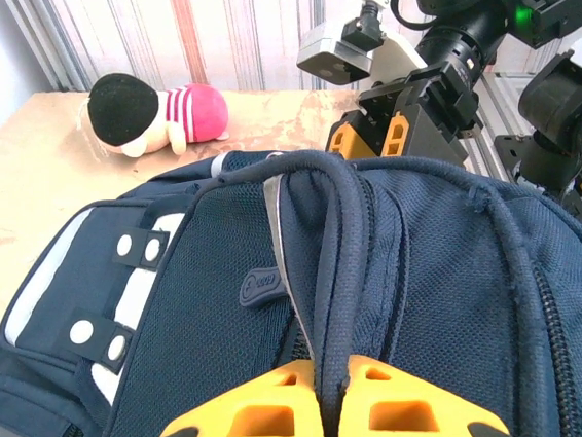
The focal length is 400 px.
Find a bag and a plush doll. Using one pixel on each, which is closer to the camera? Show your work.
Bag: at (437, 270), depth ≈ 11.5 cm
Plush doll: at (136, 119), depth ≈ 51.5 cm
Depths: 11.5 < 51.5
Closer: bag
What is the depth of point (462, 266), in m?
0.116
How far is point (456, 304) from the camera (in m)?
0.110
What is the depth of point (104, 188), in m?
0.517
